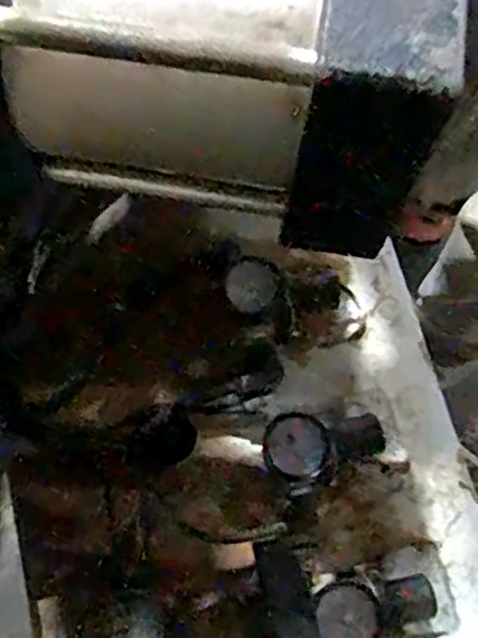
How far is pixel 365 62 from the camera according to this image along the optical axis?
0.136 meters

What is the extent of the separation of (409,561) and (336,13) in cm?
39.8

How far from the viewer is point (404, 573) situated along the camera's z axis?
459mm

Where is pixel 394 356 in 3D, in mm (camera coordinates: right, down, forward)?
(112, 28, 524)

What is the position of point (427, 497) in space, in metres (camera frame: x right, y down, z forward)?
(0.126, 0.120, 0.483)

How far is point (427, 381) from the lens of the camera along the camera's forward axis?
515mm

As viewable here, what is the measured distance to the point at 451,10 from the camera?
140 mm

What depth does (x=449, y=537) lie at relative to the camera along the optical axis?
0.470 meters

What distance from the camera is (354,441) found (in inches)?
19.39

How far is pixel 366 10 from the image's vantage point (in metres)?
0.140

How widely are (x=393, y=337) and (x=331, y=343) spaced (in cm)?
4.8

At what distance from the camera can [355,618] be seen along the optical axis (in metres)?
0.440

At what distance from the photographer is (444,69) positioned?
136 millimetres

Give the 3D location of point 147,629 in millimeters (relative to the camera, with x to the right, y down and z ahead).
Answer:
(-35, 119, 272)
